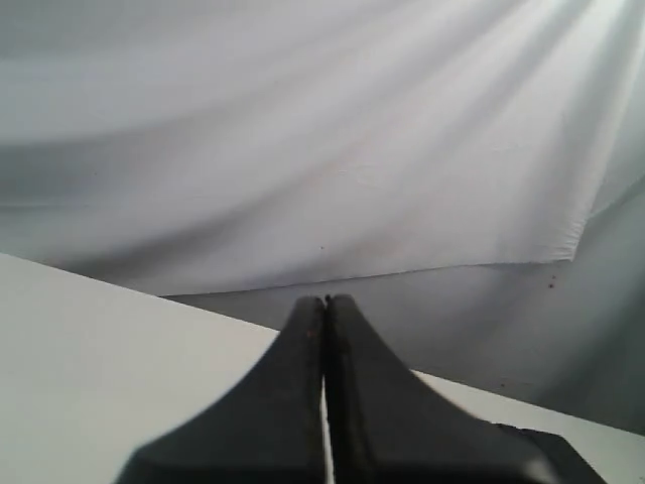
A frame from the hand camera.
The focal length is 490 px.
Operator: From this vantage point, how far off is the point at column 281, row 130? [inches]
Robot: About 35.4 in.
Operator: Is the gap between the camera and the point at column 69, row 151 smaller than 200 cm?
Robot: yes
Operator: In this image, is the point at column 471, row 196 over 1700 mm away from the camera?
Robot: no
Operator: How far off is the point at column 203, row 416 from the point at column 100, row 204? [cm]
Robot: Estimated: 91.3 cm.
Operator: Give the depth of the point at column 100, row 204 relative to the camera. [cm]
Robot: The camera is 89.6 cm from the point at column 100, row 204.
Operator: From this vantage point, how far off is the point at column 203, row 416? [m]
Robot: Roughly 0.067 m.
